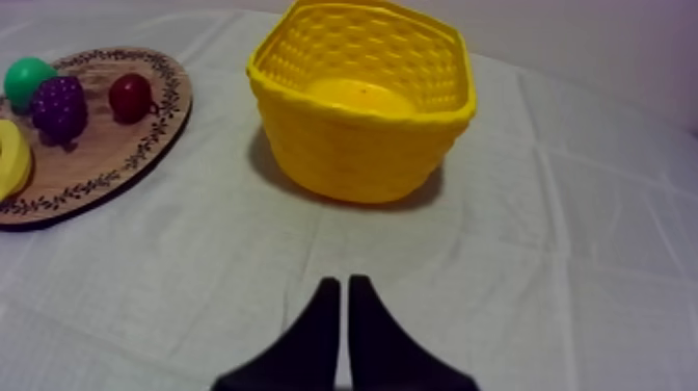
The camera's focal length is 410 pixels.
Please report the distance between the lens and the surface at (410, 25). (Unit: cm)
Looks like 41.8 centimeters.

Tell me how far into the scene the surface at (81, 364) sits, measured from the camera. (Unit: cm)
The camera is 20.8 centimeters from the surface at (81, 364).

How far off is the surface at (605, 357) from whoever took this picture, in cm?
That's 27.4 centimeters.

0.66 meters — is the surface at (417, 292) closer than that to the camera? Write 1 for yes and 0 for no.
1

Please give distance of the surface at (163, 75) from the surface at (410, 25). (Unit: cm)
~29.3 centimeters

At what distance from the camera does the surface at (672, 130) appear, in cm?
60.6 centimeters, roughly.

